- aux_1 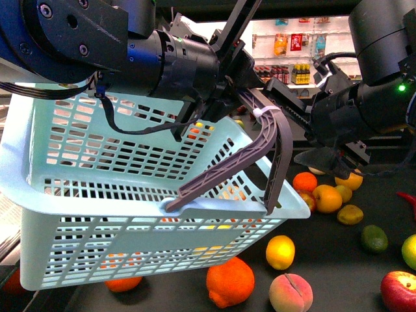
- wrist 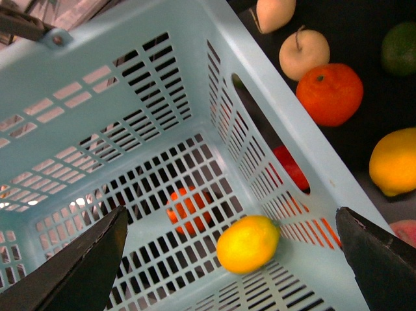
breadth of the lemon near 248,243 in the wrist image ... 77 mm
